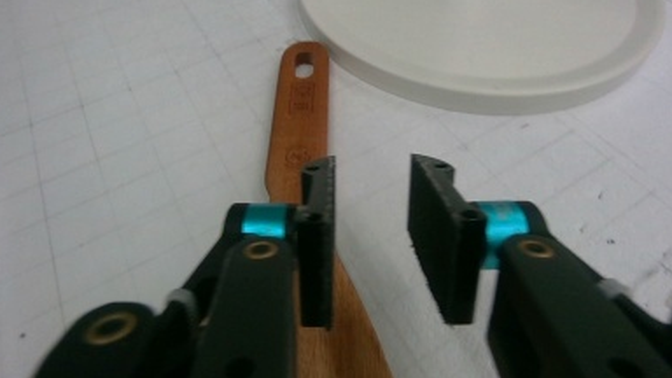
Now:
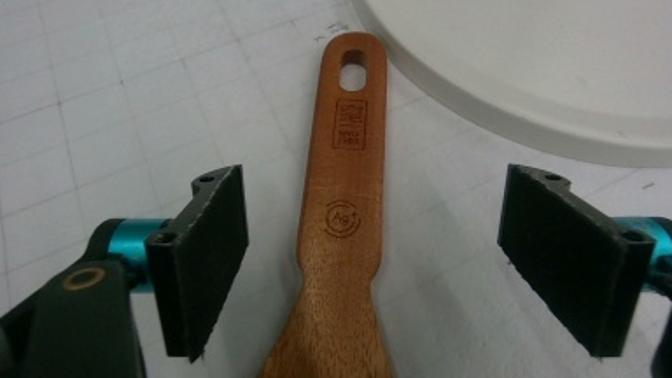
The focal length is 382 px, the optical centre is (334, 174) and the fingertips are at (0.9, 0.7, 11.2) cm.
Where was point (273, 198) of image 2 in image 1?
[247, 155]
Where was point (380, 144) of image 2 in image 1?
[324, 110]
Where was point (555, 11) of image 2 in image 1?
[453, 16]
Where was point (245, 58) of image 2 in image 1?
[224, 66]
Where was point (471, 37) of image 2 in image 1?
[390, 37]
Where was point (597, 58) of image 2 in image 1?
[481, 43]
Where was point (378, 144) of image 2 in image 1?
[323, 109]
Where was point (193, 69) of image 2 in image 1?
[184, 76]
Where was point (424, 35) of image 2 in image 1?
[354, 38]
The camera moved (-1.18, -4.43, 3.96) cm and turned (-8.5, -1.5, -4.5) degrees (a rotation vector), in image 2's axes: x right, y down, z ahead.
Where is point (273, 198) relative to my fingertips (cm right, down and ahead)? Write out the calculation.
Match in image 1: (247, 155)
Lens distortion: small
With the camera's turn undone = (247, 155) rotated by (8.5, 1.5, 4.5) degrees = (260, 91)
Parallax in y = 91 - 198 = -107 px
Pixels from centre = 91 - 174 = -83 px
Depth = (focal length · move down - pixels from centre · move ahead) / parallax = (382 · (-4.43) - (-83) · 3.96) / (-107) = (-1692.26 - (-328.68)) / (-107) = -1363.58 / (-107) = 12.7 cm
Right of the camera = (x - centre x) · depth / focal length = (273 - 334) · 12.7 / 382 = -2.0 cm
Down from the camera = (y - centre y) · depth / focal length = (198 - 174) · 12.7 / 382 = 0.8 cm
Offset = (right, down, depth) - fingertips = (-2.0, 0.8, 12.7) - (0.9, 0.7, 11.2) = (-2.9, 0.1, 1.5) cm
Between the fingers? maybe
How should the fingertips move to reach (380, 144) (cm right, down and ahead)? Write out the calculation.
Match in image 1: (324, 110)
Lens distortion: small
With the camera's turn undone = (324, 110) rotated by (8.5, 1.5, 4.5) degrees = (341, 50)
Parallax in y = 50 - 144 = -94 px
Pixels from centre = 50 - 174 = -124 px
Depth = (focal length · move down - pixels from centre · move ahead) / parallax = (382 · (-4.43) - (-124) · 3.96) / (-94) = (-1692.26 - (-491.04)) / (-94) = -1201.22 / (-94) = 12.8 cm
Right of the camera = (x - centre x) · depth / focal length = (380 - 334) · 12.8 / 382 = 1.5 cm
Down from the camera = (y - centre y) · depth / focal length = (144 - 174) · 12.8 / 382 = -1.0 cm
Offset = (right, down, depth) - fingertips = (1.5, -1.0, 12.8) - (0.9, 0.7, 11.2) = (0.6, -1.7, 1.6) cm
Between the fingers? no
